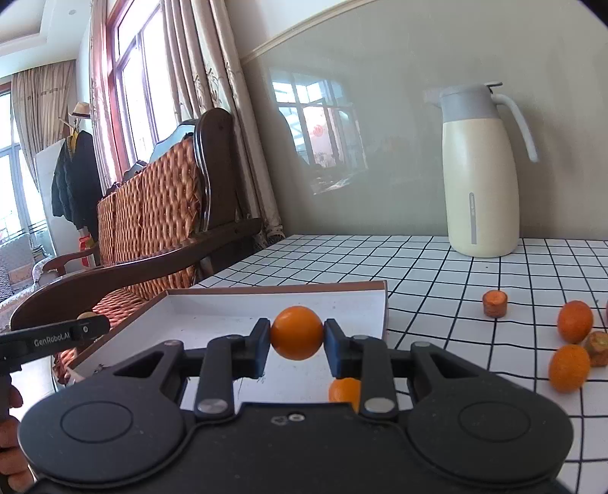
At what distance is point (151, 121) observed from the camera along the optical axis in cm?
131.5

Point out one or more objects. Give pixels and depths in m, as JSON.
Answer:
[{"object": "cut carrot stub", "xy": [495, 303], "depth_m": 0.239}, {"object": "tray", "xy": [298, 383], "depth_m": 0.239}, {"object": "cream jug", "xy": [483, 182], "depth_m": 0.341}, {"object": "checked tablecloth", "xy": [418, 266], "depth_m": 0.417}]

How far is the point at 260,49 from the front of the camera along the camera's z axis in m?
0.643

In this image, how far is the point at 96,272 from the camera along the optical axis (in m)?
0.436

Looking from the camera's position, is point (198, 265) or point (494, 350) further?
point (198, 265)

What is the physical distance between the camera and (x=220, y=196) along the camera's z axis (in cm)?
72.3

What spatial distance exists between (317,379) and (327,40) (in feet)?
2.268

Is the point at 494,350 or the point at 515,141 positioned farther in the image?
the point at 515,141

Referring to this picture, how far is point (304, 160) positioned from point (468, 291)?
530mm

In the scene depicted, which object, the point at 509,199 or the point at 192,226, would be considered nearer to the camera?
the point at 509,199

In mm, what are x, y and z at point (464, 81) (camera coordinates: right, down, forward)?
(316, -336, 392)

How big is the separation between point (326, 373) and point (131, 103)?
2081mm

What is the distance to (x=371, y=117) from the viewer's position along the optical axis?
55.0 cm

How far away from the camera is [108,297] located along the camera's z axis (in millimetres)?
1104

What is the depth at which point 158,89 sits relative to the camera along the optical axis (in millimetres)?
1200

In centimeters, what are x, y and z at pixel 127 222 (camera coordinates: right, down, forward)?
(-78.9, -16.9, 114.1)

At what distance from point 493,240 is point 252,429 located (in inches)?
17.33

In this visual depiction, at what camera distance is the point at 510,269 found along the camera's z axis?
32.3 centimetres
